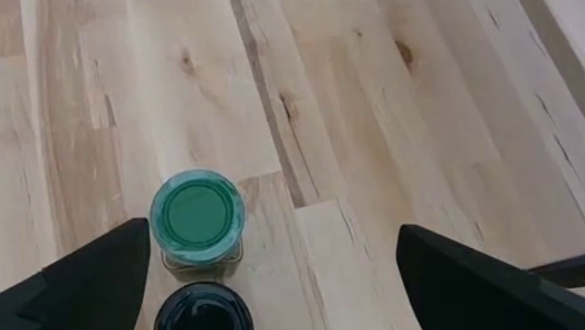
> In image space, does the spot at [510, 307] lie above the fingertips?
No.
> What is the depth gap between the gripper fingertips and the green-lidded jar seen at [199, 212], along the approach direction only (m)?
~0.083 m.
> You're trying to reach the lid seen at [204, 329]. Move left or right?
Left.
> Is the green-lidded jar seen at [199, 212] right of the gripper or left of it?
Left.
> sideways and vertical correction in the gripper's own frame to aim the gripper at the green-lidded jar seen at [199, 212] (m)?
Left 0.028 m / down 0.034 m.
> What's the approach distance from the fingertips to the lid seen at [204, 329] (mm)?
~52 mm.
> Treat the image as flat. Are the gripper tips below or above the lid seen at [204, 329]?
Above.
